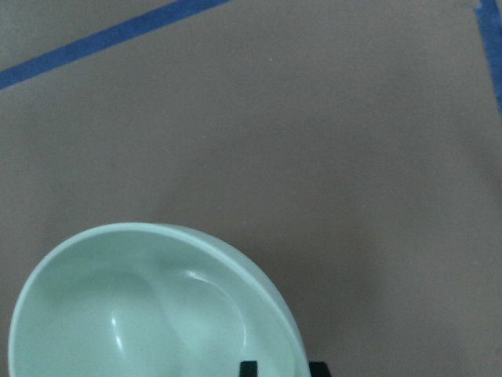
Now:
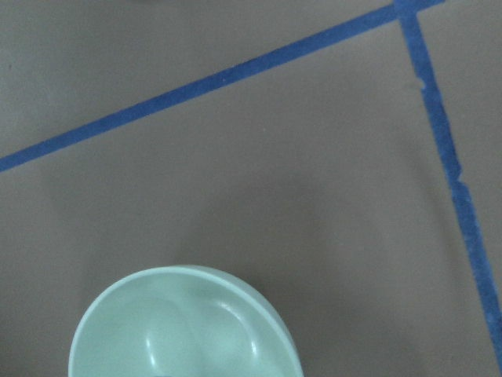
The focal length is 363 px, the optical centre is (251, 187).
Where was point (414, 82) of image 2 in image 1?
[467, 0]
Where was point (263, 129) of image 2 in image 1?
[270, 60]
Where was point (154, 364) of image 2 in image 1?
[120, 351]
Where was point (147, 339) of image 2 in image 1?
[114, 320]
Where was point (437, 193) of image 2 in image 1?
[490, 144]
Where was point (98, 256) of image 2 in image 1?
[59, 217]
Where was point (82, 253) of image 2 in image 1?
[40, 212]
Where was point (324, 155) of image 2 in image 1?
[346, 93]
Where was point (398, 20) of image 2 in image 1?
out of view
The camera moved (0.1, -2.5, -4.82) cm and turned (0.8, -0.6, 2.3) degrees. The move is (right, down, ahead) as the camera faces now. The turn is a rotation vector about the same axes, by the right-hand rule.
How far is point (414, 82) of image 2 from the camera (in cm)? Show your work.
In image 1: (467, 0)
Lens distortion: small
With the camera's turn undone = (467, 0) rotated by (-0.8, 0.6, -2.3) degrees = (463, -3)
Disparity in y = -3 - 82 = -85 px
Pixels from centre = -3 - 187 = -190 px
Depth = (focal length * move down - pixels from centre * move ahead) / disparity = (363 * (-2.5) - (-190) * (-4.82)) / (-85) = (-907.5 - 915.8) / (-85) = -1823.3 / (-85) = 21.5 cm
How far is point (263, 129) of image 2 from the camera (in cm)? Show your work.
In image 1: (270, 60)
Lens distortion: small
With the camera's turn undone = (270, 60) rotated by (-0.8, 0.6, -2.3) degrees = (269, 65)
Disparity in y = 65 - 129 = -64 px
Pixels from centre = 65 - 187 = -122 px
Depth = (focal length * move down - pixels from centre * move ahead) / disparity = (363 * (-2.5) - (-122) * (-4.82)) / (-64) = (-907.5 - 588.04) / (-64) = -1495.54 / (-64) = 23.4 cm
